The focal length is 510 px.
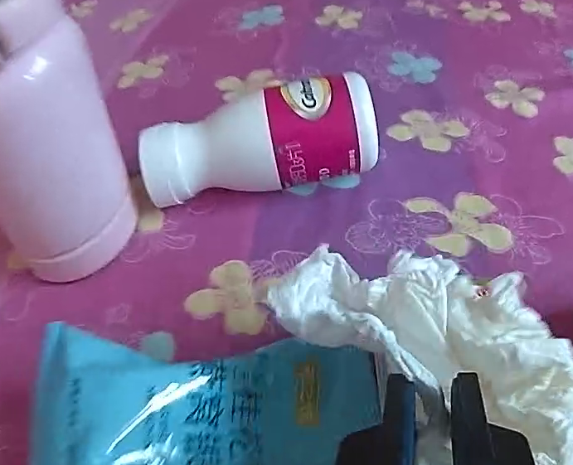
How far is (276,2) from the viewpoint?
0.402 m

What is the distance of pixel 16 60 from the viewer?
0.154m

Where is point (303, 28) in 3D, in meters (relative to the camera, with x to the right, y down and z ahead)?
(0.007, -0.153, 0.365)

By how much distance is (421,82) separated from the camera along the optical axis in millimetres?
308

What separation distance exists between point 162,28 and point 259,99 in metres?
0.216

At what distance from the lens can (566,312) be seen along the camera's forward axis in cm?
19.2

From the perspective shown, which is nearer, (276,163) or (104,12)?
(276,163)

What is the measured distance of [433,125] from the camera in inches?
10.97

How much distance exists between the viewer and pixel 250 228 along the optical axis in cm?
23.9

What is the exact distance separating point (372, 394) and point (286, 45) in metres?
0.282

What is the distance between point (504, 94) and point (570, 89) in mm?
54

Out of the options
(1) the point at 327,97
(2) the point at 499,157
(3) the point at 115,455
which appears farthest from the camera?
(2) the point at 499,157

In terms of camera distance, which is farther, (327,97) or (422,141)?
(422,141)

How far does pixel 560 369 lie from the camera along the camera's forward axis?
0.379ft

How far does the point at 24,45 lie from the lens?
0.504ft

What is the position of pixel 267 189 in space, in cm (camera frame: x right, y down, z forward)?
(-0.9, -2.0, 24.0)

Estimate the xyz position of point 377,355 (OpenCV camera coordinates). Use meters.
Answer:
(0.023, 0.032, 0.127)

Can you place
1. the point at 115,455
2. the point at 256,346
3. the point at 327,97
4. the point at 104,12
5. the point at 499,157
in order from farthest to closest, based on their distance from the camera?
the point at 104,12, the point at 499,157, the point at 327,97, the point at 256,346, the point at 115,455

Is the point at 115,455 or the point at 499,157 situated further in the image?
the point at 499,157

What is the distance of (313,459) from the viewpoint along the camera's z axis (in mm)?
129

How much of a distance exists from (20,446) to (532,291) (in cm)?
23.1

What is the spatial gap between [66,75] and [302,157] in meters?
0.107

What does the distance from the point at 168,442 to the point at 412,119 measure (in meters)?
0.222
